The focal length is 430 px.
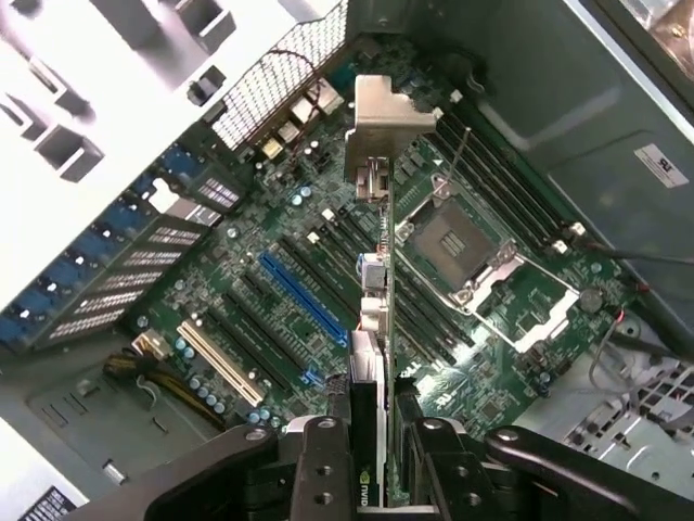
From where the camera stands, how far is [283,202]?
340mm

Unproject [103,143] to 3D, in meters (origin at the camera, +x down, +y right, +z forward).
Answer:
(-0.100, -0.199, 0.348)

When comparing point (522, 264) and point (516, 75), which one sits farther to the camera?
point (522, 264)

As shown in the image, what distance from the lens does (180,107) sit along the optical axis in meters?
0.191

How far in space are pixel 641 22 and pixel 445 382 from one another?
26.4 cm

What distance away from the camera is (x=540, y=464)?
9.1cm

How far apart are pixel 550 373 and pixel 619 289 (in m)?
0.092

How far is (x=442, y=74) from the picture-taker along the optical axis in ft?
1.130

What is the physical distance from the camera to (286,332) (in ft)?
1.119

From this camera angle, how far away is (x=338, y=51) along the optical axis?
306mm

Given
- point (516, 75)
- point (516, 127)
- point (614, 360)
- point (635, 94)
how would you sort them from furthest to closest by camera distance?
point (614, 360)
point (516, 127)
point (516, 75)
point (635, 94)

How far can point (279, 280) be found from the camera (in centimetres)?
33.1

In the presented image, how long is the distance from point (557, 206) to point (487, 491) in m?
0.322

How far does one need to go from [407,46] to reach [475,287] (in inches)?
7.97

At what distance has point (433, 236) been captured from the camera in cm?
34.4

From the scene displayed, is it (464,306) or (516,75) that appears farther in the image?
(464,306)

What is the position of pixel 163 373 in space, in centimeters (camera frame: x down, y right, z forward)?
(8.0, -13.6, 31.6)

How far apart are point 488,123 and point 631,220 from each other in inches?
5.10

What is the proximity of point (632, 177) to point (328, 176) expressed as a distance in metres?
0.210

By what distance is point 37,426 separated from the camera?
8.15 inches

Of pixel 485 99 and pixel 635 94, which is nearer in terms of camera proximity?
pixel 635 94

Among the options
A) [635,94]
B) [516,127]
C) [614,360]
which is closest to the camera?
[635,94]

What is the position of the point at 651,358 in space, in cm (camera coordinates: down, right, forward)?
(8.2, 26.9, 37.2)
